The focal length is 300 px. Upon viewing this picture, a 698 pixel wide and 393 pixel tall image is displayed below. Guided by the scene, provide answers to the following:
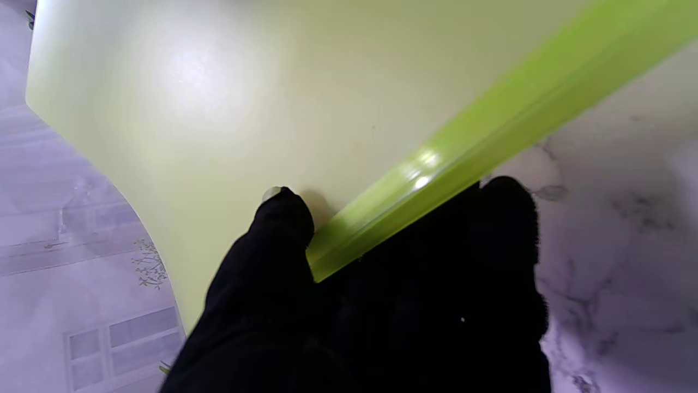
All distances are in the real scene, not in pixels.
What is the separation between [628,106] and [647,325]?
3.52 inches

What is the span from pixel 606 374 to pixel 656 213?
0.269ft

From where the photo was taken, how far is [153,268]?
54.0 cm

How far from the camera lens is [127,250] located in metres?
0.54

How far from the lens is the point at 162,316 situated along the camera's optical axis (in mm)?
509

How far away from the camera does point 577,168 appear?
132 mm

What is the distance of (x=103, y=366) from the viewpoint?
446 mm

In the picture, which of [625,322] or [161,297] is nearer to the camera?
[625,322]

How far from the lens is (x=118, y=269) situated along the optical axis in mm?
520

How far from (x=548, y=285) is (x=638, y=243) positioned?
0.05 m

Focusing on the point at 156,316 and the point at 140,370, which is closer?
the point at 140,370

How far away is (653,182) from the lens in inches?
4.31

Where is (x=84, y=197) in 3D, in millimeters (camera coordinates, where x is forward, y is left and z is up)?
(563, 493, 22)

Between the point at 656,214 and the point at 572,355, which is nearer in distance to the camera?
the point at 656,214

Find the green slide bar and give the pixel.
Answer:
(463, 148)

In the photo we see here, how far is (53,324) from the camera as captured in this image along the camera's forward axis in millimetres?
447

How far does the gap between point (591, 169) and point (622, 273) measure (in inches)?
1.81

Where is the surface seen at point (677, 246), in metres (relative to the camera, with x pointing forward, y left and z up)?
(0.107, -0.123, -0.014)
